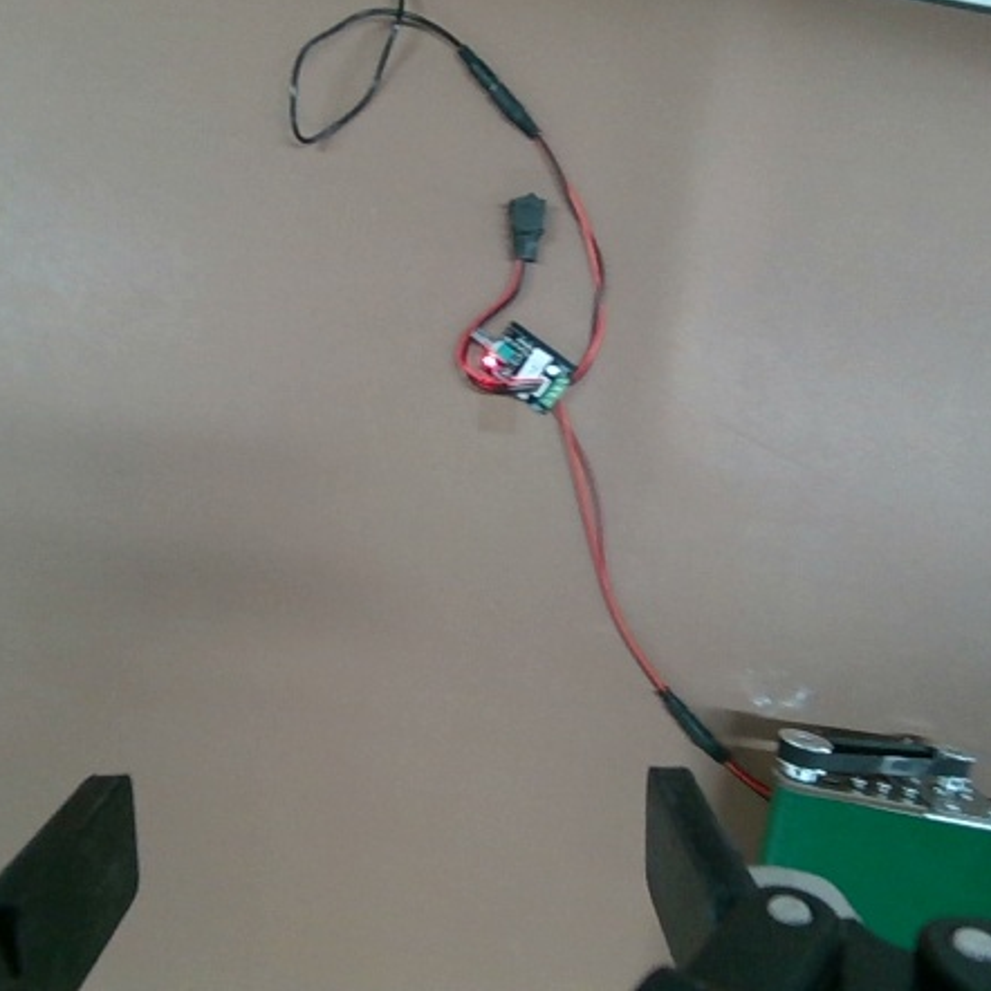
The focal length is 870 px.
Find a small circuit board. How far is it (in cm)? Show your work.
Pixel: (516, 357)
Edges: (489, 339), (563, 394)
Apparent size = √((563 - 489)² + (394 - 339)²) = 92 px
Real size ≈ 5.5 cm
Distance = focal length · real size / apparent size = 870 · 5.5 / 92 = 52.0 cm
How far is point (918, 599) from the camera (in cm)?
53.5
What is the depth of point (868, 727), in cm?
54.2
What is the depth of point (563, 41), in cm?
51.5
